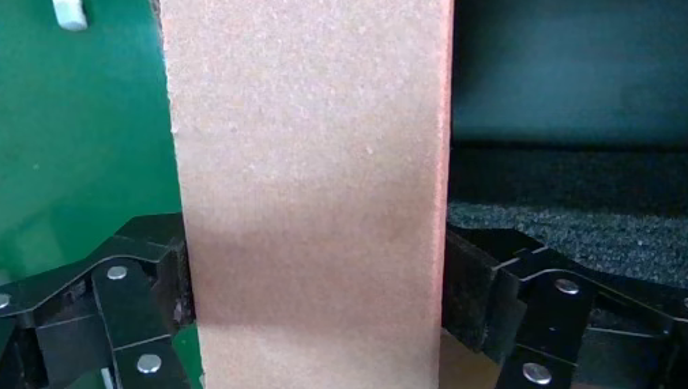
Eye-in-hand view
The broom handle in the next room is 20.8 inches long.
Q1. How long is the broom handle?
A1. The broom handle is 20.8 inches long.

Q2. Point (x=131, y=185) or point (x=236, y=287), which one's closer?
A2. point (x=236, y=287)

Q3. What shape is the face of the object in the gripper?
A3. It looks roughly rectangular.

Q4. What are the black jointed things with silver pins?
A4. They are the fingers of a gripper.

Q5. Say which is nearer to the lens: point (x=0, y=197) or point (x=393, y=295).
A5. point (x=393, y=295)

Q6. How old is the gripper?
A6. Can't tell from the photo.

